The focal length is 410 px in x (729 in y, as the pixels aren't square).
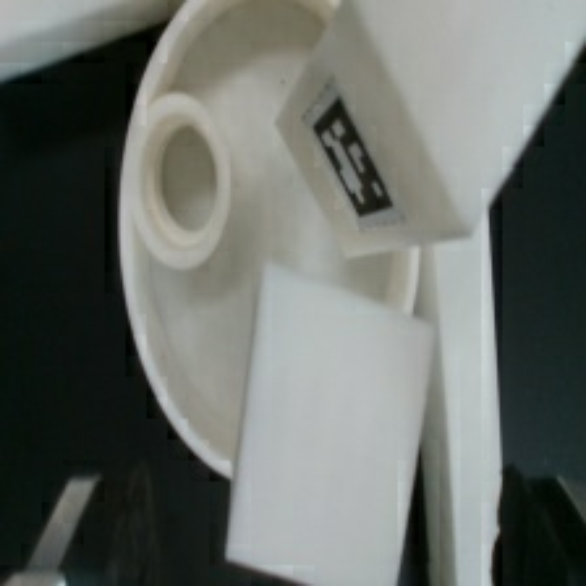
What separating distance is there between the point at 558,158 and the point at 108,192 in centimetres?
18.6

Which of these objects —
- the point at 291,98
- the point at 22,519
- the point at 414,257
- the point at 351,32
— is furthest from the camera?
the point at 22,519

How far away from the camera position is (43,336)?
16.3 centimetres

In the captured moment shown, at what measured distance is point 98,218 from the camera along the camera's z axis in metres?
0.160

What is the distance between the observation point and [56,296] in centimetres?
16.2

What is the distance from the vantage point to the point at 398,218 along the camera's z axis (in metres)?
0.100

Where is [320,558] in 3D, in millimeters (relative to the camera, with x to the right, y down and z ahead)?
(5, 30, 82)

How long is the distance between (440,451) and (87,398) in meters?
0.142

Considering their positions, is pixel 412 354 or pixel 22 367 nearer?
pixel 412 354

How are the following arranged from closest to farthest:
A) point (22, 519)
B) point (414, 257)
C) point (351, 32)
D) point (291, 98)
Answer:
point (351, 32) < point (291, 98) < point (414, 257) < point (22, 519)

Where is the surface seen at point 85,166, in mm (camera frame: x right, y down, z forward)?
(-81, -26, 158)

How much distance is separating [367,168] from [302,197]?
0.059m

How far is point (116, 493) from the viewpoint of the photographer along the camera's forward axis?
7.4 centimetres

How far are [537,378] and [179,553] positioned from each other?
0.165 metres

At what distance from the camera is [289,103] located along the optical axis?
11.9 cm

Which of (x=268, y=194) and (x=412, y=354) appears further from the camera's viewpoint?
(x=268, y=194)

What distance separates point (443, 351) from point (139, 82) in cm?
12.7

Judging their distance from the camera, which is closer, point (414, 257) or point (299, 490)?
point (299, 490)

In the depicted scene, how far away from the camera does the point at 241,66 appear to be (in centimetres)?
15.0

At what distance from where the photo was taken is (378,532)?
8.3 centimetres

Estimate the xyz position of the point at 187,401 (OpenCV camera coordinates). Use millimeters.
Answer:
(-40, 23, 148)

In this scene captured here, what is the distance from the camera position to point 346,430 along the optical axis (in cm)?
8.1

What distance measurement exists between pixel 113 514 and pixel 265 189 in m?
0.097
